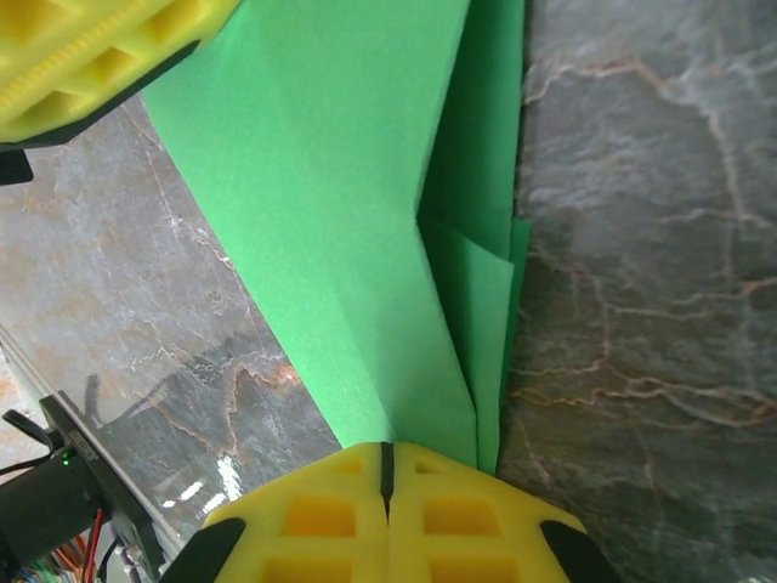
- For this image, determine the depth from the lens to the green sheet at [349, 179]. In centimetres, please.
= 7.2
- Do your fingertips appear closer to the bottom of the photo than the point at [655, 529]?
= no
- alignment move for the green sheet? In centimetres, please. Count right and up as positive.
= [-0.7, +5.6]
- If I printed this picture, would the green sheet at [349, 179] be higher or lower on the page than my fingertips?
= higher
